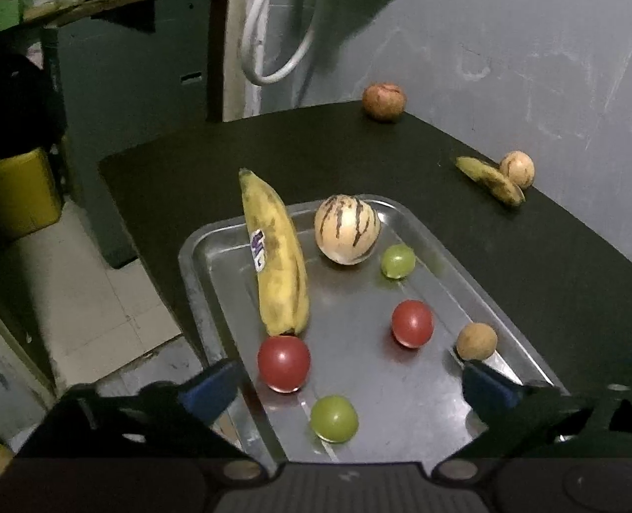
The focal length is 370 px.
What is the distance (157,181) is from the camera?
0.354 metres

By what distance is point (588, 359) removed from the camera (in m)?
0.246

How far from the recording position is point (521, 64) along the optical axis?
403 mm

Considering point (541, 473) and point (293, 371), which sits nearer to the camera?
point (541, 473)

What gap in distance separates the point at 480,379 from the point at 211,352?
15.1 cm

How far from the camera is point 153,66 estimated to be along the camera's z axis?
896mm

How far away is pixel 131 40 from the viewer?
0.794 m

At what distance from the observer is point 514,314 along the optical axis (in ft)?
0.905

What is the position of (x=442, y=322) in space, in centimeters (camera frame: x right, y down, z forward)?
(9.5, 5.0, 26.2)

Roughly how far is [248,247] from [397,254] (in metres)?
0.118

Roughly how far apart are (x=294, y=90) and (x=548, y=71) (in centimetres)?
57.1

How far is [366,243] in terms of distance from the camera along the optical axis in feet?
0.871

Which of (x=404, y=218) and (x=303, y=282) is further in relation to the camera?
(x=404, y=218)

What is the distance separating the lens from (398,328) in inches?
9.16

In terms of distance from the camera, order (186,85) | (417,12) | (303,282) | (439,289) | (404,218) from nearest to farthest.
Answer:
(303,282)
(439,289)
(404,218)
(417,12)
(186,85)

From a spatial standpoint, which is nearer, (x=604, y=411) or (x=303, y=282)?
(x=604, y=411)

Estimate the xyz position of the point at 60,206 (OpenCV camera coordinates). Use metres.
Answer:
(-1.190, -0.241, 1.400)

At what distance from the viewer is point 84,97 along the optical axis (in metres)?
0.800

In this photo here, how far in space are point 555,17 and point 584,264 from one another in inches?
12.97

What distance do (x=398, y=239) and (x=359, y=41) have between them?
47.7 cm

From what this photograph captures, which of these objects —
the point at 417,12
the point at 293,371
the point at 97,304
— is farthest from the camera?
the point at 97,304

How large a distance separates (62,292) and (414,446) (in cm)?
136.0

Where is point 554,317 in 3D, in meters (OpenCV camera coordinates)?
(0.214, 0.054, 0.278)
